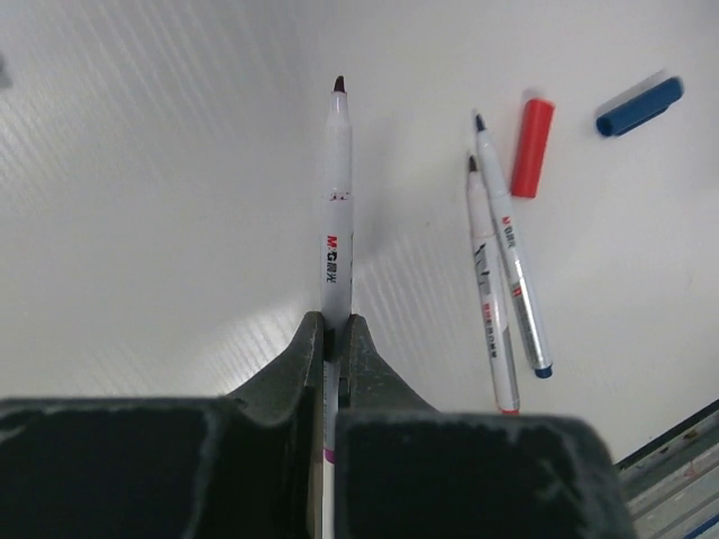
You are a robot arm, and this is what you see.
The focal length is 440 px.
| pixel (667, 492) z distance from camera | 290mm |
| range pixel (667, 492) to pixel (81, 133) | 385mm |
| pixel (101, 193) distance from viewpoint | 155mm |
